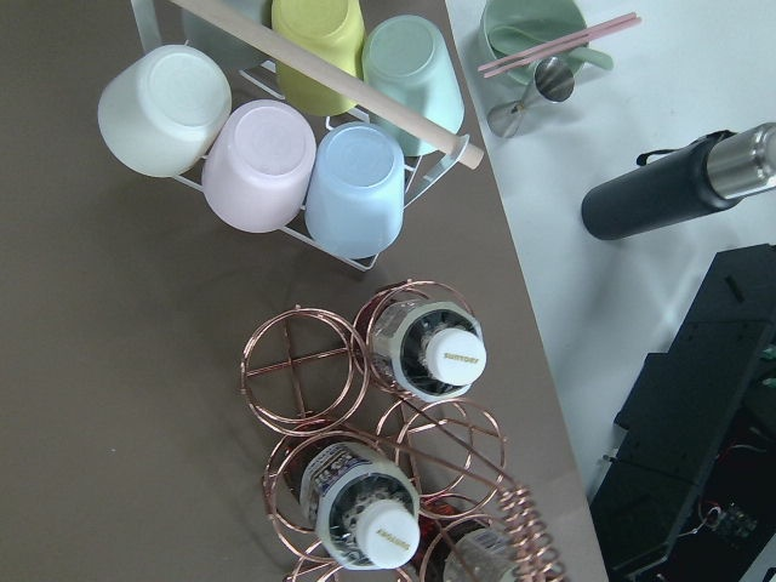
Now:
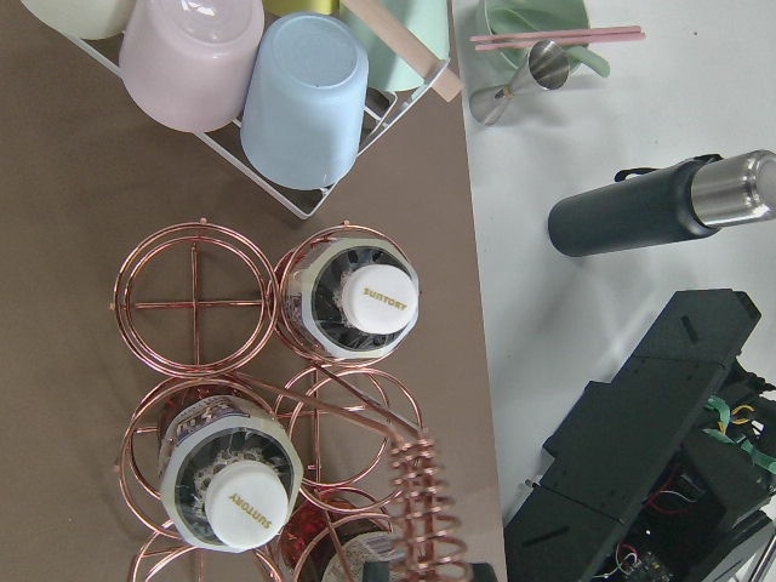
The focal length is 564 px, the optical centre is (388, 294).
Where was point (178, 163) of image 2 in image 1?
[254, 247]
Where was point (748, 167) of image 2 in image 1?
[756, 141]
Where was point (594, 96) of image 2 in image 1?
[604, 84]
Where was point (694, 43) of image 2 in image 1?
[692, 8]
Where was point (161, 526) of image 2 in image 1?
[305, 552]
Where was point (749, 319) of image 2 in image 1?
out of view
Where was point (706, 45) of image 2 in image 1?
[705, 7]
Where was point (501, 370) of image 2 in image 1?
[562, 359]
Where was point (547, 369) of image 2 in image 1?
[605, 349]
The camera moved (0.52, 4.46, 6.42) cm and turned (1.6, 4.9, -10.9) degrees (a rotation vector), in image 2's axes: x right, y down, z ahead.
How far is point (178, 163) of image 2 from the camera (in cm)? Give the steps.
Match in image 1: (254, 247)
Lens distortion: small
Without the rotation = (254, 247) rotated by (-1.6, -4.9, 10.9) degrees = (213, 232)
Shift in y = 232 - 163 = 69 px
Pixels from centre = 232 - 294 = -62 px
Depth = (focal length * move down - pixels from centre * move ahead) / shift = (564 * 4.46 - (-62) * 6.42) / 69 = (2515.44 - (-398.04)) / 69 = 2913.48 / 69 = 42.2 cm
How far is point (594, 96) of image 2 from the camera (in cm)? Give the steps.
Match in image 1: (604, 84)
Lens distortion: small
Without the rotation = (604, 84) rotated by (-1.6, -4.9, 10.9) degrees = (581, 146)
Shift in y = 146 - 96 = 50 px
Pixels from centre = 146 - 294 = -148 px
Depth = (focal length * move down - pixels from centre * move ahead) / shift = (564 * 4.46 - (-148) * 6.42) / 50 = (2515.44 - (-950.16)) / 50 = 3465.6 / 50 = 69.3 cm
